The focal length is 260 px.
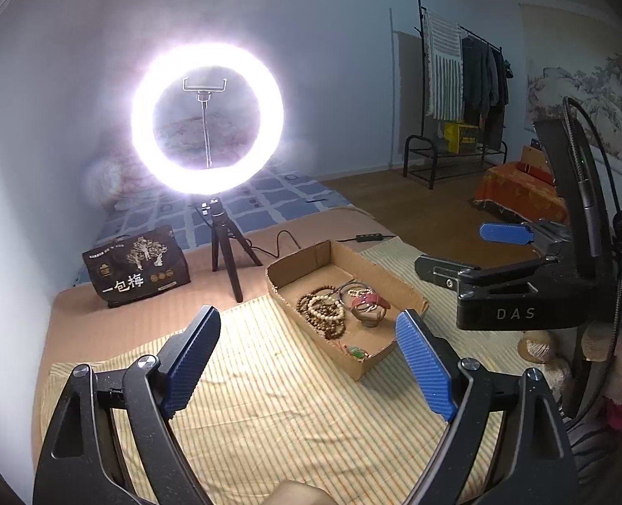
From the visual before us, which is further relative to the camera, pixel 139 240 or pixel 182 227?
pixel 182 227

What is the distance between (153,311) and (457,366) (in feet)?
1.833

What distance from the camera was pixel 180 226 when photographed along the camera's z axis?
0.795 m

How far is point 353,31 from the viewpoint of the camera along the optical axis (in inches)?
55.26

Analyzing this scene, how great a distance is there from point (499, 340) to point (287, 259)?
1.459 ft

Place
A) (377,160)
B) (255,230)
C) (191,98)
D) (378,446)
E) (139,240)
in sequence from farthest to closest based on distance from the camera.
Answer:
1. (377,160)
2. (191,98)
3. (255,230)
4. (139,240)
5. (378,446)

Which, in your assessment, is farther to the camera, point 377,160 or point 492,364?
point 377,160

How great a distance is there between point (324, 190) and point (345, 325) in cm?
67.4

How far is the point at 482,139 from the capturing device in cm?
191.5

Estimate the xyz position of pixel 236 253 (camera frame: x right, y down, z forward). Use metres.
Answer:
(-0.190, 0.002, 0.635)

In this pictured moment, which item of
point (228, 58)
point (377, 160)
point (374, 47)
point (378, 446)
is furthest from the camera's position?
point (377, 160)

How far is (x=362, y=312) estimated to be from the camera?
431 mm

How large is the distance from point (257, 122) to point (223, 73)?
0.329 ft

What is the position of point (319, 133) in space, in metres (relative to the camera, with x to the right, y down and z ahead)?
(0.068, -0.902, 1.785)

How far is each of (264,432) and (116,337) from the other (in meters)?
0.365

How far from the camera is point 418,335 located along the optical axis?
0.097 meters

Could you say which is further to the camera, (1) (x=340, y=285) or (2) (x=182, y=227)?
(2) (x=182, y=227)

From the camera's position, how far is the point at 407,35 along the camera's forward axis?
1.538m

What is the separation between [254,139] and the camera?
1.237 ft

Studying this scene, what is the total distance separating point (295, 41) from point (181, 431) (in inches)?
79.67

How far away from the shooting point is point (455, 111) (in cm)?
167.8

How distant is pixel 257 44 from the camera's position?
124.2 cm

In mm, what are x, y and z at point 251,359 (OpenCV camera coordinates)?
(-96, 174, 380)
